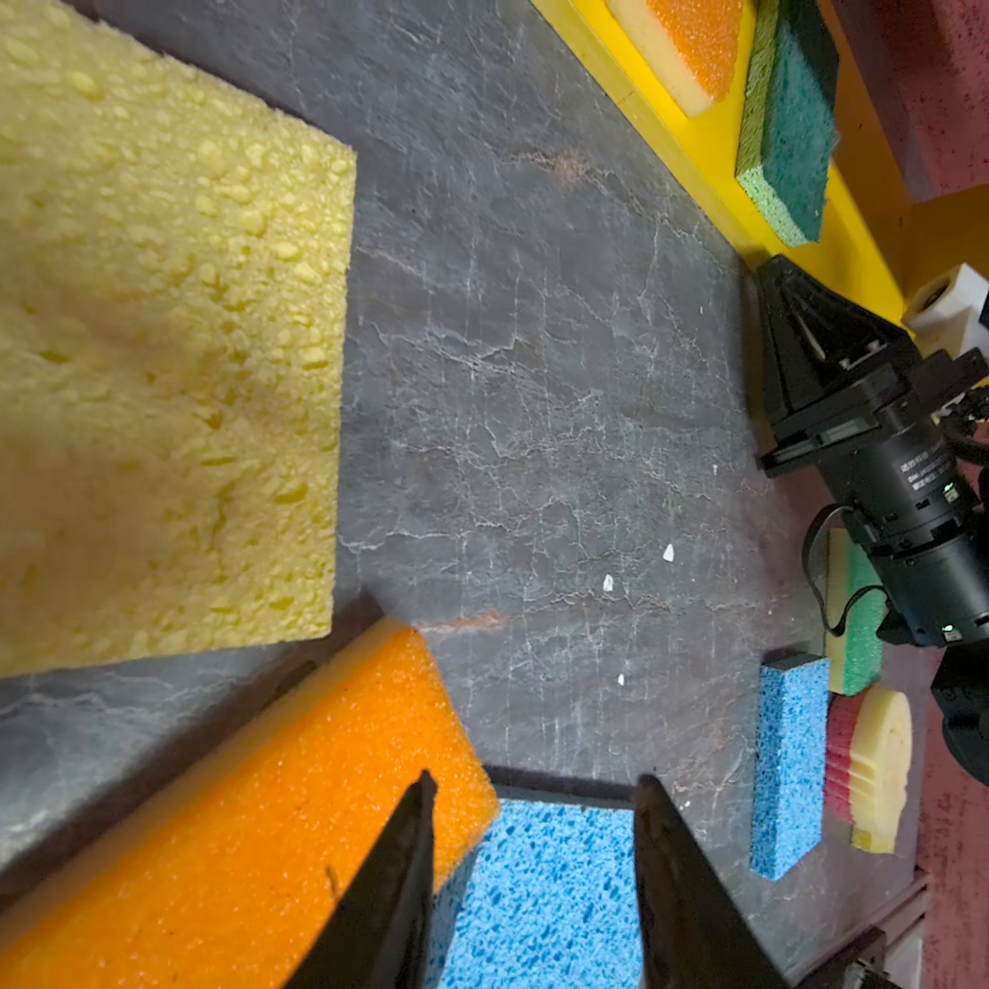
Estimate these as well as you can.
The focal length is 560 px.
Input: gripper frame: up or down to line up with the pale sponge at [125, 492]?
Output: up
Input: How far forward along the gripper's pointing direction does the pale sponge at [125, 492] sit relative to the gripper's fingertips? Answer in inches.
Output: 1.6 in
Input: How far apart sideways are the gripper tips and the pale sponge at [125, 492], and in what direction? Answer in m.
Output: left: 0.083 m
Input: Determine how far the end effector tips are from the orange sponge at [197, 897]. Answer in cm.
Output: 8.5 cm
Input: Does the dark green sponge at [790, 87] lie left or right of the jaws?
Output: right
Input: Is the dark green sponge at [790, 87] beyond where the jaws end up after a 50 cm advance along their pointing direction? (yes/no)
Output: no
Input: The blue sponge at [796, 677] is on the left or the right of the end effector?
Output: right
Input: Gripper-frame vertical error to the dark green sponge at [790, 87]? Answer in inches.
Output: up: 5.3 in
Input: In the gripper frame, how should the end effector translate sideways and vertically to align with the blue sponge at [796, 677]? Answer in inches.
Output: right: 6.7 in, down: 6.7 in
